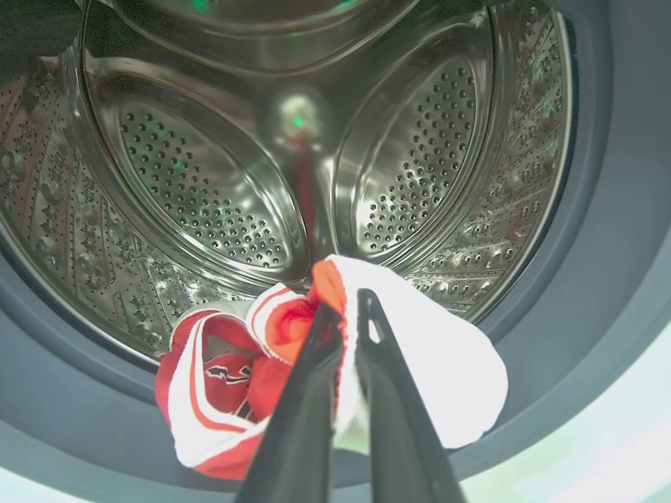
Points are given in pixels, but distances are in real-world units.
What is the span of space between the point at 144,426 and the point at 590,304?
24.4 centimetres

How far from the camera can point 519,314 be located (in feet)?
0.55

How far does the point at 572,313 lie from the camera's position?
0.459 feet

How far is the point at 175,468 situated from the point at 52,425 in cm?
6.7

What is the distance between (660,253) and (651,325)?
0.110 ft

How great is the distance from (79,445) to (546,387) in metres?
0.23

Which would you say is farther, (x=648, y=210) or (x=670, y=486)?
(x=670, y=486)

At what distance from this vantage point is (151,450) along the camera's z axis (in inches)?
7.45

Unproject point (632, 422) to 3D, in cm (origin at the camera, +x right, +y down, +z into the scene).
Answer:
(15.6, 8.9, 16.2)

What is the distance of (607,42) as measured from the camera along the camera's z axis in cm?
10.9

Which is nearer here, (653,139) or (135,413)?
(653,139)

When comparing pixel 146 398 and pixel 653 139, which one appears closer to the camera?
pixel 653 139

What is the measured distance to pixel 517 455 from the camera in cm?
17.4

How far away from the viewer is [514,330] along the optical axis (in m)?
0.17

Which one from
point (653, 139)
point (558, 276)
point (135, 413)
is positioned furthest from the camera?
point (135, 413)

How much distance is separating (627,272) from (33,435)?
0.27m

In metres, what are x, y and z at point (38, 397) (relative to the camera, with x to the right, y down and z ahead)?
(-0.157, 0.077, 0.176)

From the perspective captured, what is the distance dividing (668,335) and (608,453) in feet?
0.27

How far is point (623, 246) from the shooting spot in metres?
0.12

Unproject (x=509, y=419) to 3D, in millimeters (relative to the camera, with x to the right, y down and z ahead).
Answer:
(82, 80, 152)

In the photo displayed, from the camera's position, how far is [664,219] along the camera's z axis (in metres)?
0.11

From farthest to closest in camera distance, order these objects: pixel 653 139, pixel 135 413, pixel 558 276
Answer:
pixel 135 413, pixel 558 276, pixel 653 139

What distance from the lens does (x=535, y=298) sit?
0.528 feet
